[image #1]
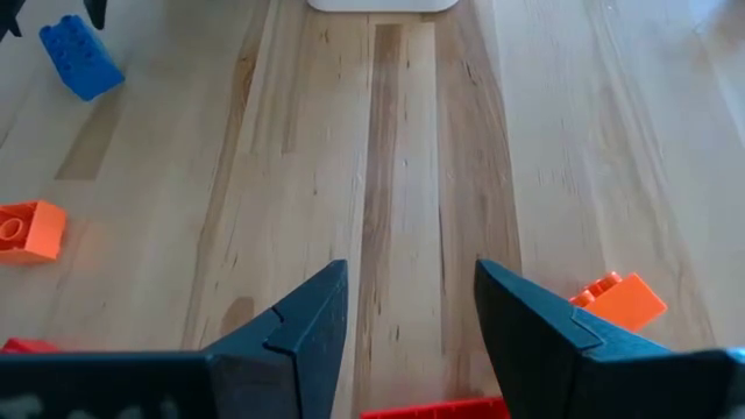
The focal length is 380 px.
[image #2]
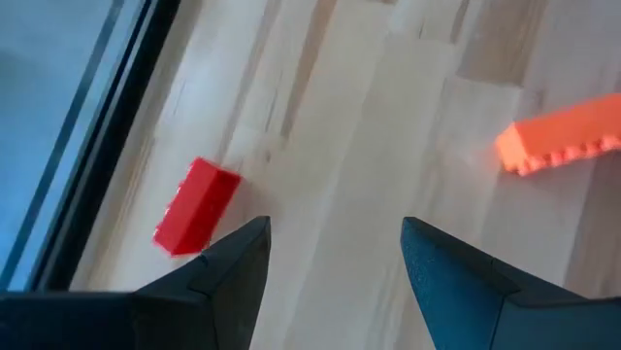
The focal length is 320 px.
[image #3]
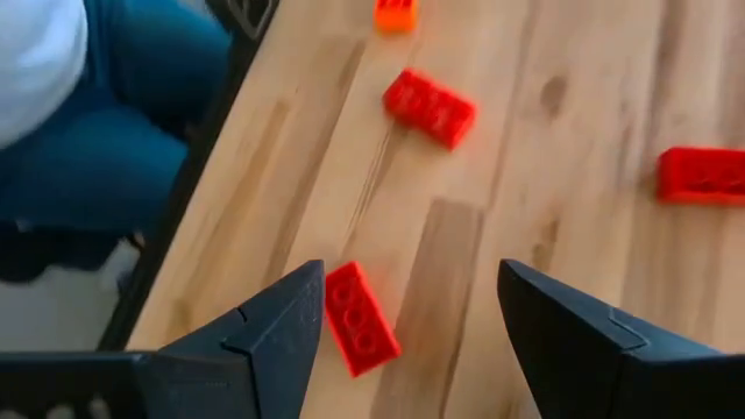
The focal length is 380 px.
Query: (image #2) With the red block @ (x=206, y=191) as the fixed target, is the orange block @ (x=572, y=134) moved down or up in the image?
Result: down
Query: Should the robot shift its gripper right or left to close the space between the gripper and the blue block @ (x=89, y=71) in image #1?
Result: left
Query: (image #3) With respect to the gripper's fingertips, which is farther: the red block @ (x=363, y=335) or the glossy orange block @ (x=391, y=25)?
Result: glossy orange block
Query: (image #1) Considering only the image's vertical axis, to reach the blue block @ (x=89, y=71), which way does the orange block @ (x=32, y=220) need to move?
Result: up
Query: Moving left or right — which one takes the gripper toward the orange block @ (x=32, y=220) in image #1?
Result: left
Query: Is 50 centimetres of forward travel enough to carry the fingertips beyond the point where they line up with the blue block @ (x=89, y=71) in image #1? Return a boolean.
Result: True
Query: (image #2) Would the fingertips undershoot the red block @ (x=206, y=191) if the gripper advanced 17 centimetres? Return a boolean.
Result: False
